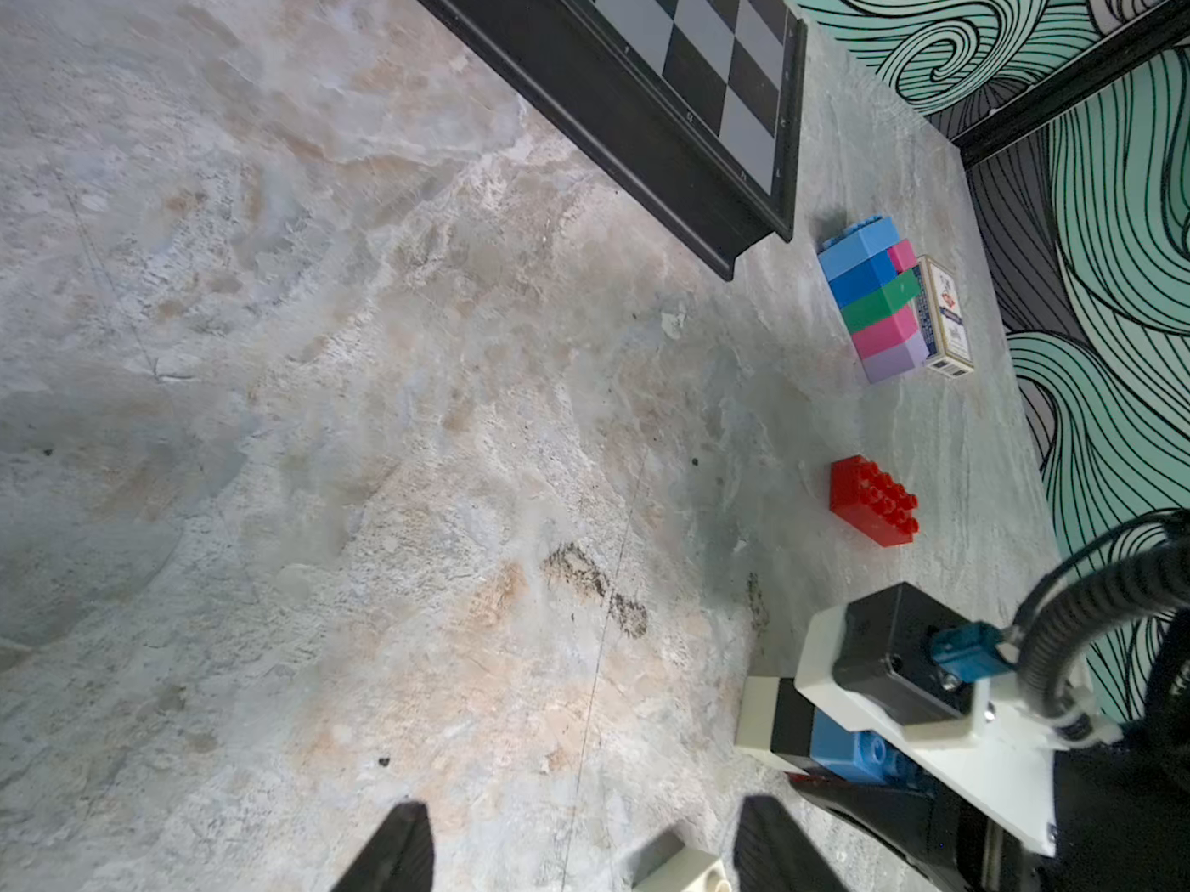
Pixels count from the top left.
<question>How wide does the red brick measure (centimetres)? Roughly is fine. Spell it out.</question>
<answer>four centimetres</answer>
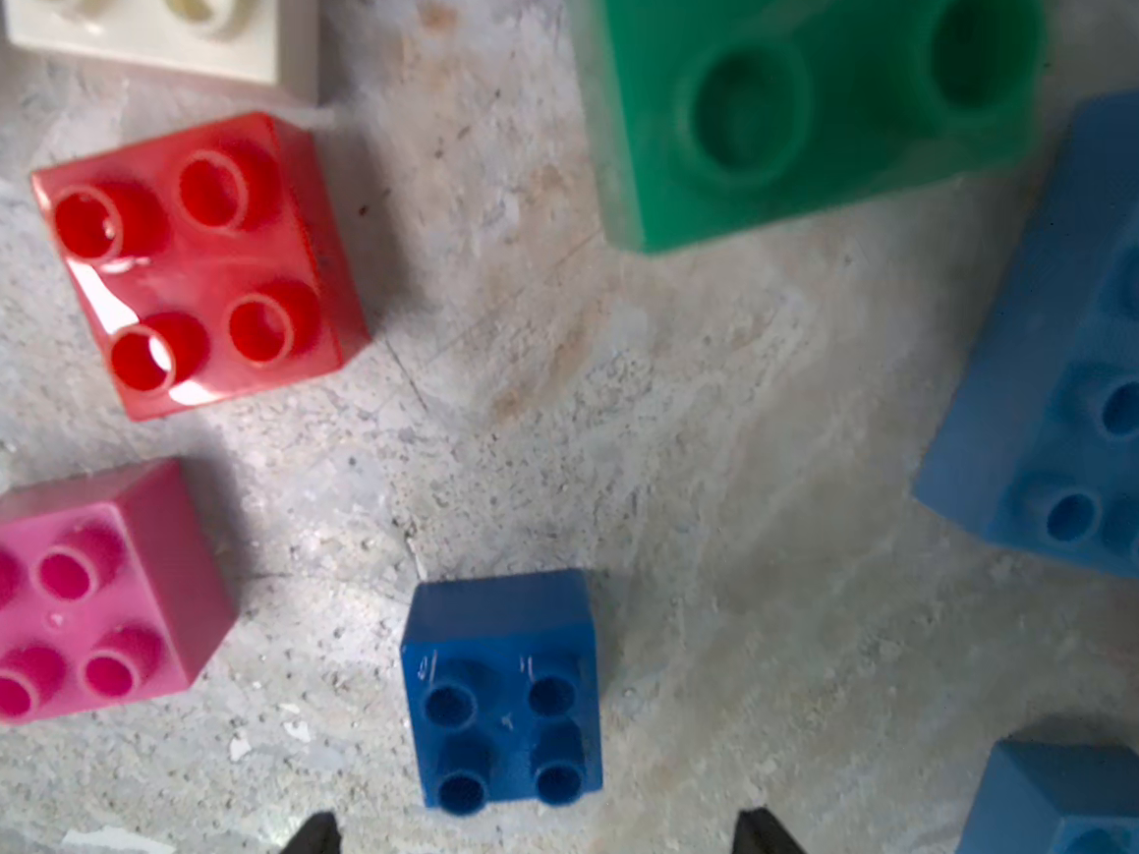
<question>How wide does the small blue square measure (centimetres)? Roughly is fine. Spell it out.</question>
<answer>three centimetres</answer>
